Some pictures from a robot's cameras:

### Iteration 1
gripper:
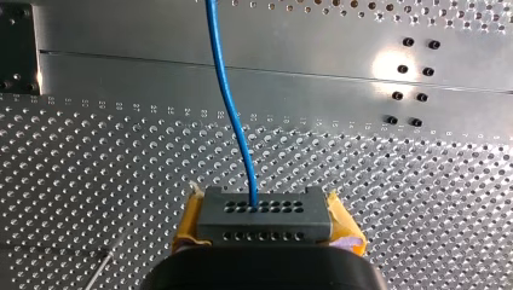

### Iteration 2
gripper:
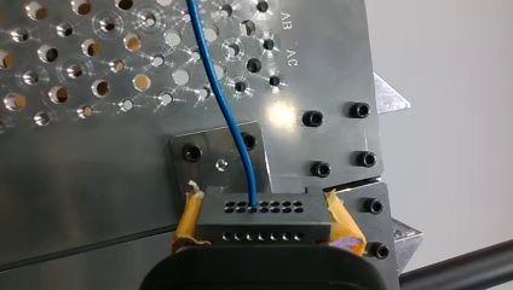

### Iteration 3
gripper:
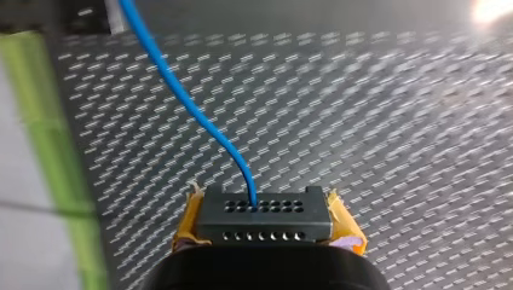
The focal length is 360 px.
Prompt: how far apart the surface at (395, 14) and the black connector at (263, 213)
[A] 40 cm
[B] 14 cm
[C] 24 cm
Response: [C]

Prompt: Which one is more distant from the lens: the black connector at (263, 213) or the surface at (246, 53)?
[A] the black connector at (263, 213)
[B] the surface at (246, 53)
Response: [B]

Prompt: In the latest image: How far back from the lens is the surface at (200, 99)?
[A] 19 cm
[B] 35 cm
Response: [B]

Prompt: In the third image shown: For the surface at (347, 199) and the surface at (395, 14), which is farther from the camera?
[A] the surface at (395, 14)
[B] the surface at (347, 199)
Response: [B]

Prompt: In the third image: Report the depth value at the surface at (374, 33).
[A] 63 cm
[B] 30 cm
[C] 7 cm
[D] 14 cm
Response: [B]

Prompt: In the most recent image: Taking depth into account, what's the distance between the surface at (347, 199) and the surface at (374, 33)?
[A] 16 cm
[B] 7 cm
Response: [A]

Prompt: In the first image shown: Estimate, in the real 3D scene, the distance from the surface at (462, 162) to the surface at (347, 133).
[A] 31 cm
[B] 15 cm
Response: [B]

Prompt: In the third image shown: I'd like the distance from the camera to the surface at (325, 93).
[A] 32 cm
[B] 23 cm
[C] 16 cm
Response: [A]

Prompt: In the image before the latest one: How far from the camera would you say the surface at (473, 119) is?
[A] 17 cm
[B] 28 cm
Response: [B]

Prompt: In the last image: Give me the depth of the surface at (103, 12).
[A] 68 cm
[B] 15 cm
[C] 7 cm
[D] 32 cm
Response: [D]

